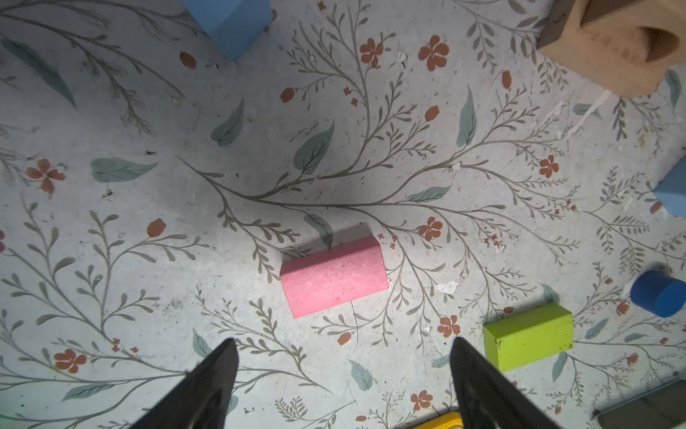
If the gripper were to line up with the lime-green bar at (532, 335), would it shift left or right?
Right
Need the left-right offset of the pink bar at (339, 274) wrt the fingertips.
0.001 metres to the left
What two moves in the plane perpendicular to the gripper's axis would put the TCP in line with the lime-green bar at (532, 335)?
0.137 metres to the right, 0.062 metres down
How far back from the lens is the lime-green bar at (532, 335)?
0.172 metres
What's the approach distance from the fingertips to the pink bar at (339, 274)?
0.050 metres
